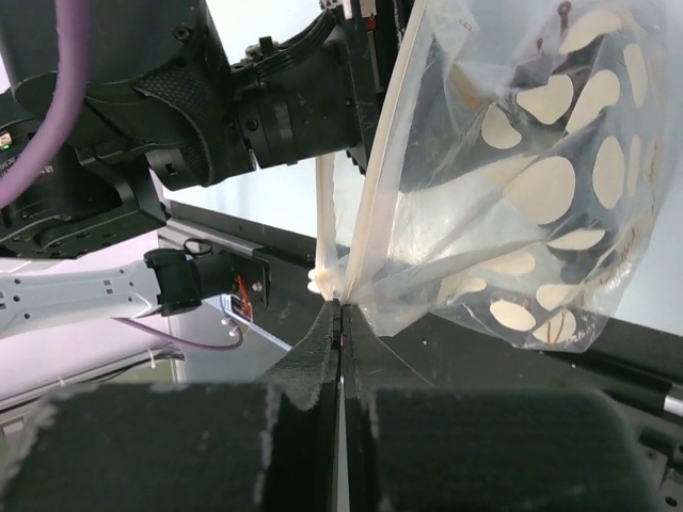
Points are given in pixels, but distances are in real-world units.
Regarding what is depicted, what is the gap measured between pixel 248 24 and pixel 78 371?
723 millimetres

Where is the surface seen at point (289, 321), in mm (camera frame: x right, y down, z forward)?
(-68, 95, 563)

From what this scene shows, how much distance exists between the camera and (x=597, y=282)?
273 millimetres

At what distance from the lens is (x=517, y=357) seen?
1.097 ft

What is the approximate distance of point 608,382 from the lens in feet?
0.930

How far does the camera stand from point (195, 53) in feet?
0.484

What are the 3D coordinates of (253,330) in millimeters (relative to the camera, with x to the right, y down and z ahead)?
(-135, 123, 647)

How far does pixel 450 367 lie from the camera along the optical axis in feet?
1.260

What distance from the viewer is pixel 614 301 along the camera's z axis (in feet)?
0.903

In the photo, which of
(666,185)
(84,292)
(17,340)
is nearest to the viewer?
(666,185)

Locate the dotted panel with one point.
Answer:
(554, 180)

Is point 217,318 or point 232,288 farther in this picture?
point 217,318

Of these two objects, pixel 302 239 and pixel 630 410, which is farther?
pixel 302 239

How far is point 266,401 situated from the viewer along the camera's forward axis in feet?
0.109

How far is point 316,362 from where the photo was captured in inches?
3.49

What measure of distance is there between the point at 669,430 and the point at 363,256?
0.257 meters

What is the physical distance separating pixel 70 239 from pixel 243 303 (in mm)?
452

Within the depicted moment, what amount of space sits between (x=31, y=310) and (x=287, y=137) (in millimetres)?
354
